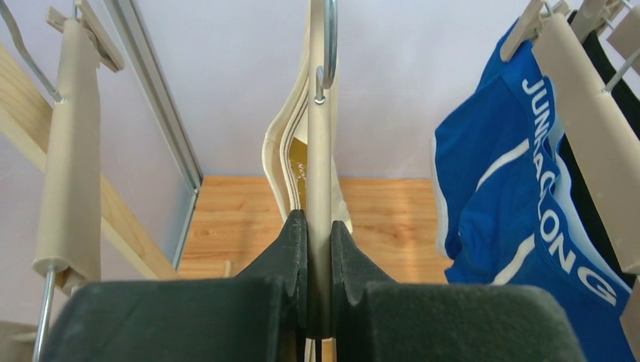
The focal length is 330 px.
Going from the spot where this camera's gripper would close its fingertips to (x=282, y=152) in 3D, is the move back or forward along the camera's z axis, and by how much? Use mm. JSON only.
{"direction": "forward", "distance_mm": 27}

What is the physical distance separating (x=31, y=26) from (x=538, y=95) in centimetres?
49.2

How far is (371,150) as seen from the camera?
70.1cm

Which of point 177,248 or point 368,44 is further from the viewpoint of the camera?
point 177,248

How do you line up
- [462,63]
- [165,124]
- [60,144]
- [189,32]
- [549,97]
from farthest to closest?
[165,124]
[462,63]
[189,32]
[549,97]
[60,144]

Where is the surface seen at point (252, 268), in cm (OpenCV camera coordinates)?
(-2.0, 2.3, 8.8)

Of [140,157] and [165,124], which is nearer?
[140,157]

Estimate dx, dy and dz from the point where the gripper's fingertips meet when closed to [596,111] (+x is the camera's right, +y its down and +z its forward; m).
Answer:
(0.146, -0.058, 0.024)

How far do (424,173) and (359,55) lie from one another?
0.339m

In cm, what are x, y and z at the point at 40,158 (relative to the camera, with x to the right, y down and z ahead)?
(-16.7, -1.5, 18.8)

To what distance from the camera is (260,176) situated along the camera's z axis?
2.486ft

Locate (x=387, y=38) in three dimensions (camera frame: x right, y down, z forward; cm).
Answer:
(9.7, -23.0, 50.9)

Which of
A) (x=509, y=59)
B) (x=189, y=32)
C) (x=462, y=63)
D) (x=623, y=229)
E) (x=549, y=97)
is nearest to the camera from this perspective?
(x=623, y=229)

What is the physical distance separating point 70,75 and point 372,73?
1.487 ft

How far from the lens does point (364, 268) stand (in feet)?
0.292

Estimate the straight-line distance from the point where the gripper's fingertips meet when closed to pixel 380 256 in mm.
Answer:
520

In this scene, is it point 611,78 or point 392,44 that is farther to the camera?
point 392,44

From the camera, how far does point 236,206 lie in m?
0.703

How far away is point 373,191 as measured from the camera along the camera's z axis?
0.742 m

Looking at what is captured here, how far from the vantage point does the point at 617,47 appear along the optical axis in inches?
7.46

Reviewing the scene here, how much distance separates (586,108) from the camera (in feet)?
0.586

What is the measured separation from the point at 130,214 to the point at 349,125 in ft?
1.522

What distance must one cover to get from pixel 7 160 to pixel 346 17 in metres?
0.440

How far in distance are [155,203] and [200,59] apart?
0.879ft

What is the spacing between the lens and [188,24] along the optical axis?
49.4 cm

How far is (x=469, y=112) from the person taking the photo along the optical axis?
0.940ft

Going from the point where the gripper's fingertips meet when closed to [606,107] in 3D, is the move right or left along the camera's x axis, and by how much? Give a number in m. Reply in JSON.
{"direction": "right", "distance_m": 0.150}
